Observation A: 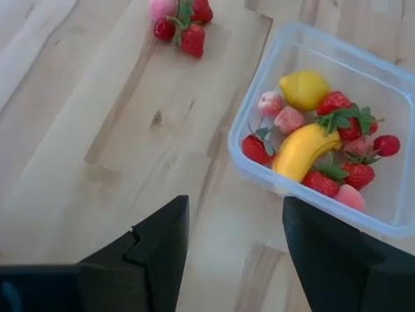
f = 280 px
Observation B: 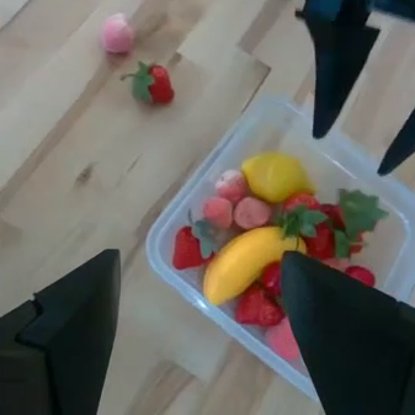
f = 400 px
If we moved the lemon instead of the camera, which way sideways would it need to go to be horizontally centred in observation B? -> left
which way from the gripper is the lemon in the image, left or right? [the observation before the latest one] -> right
